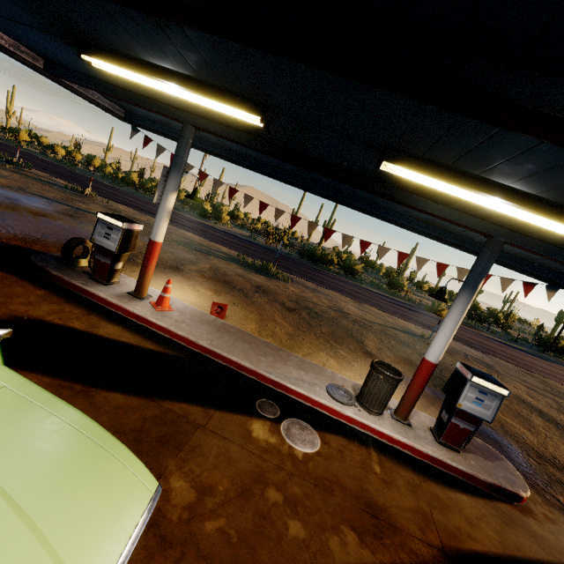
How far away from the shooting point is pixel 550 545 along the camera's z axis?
14.0ft

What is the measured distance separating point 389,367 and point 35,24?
8247 millimetres

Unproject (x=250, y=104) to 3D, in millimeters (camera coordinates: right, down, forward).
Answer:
(-413, -2342, 3719)

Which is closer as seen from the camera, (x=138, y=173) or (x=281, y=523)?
(x=281, y=523)

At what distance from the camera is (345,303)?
14.3 metres

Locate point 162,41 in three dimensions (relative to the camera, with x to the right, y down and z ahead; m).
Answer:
(-1.32, -2.65, 3.12)

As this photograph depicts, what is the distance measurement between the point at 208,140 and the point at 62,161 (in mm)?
34410

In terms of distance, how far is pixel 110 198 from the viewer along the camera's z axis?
743 inches

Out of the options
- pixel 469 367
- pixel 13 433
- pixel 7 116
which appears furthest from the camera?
pixel 7 116

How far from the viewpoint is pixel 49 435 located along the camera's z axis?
2.01 meters

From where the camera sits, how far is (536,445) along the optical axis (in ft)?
23.9

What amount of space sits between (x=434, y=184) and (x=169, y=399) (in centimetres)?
471

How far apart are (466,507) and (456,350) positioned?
10.7 metres

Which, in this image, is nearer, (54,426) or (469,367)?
(54,426)

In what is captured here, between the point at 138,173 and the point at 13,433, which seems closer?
the point at 13,433

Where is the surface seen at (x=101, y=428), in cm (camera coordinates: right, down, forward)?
(-144, 117, 225)

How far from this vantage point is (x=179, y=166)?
19.4ft

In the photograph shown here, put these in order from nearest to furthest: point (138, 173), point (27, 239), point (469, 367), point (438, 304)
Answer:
point (469, 367) < point (27, 239) < point (438, 304) < point (138, 173)

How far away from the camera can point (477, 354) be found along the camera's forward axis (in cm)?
1433

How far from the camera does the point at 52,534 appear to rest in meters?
1.57

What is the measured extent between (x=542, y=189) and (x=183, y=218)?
2339 centimetres

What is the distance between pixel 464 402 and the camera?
516 centimetres

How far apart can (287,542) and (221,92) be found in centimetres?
536
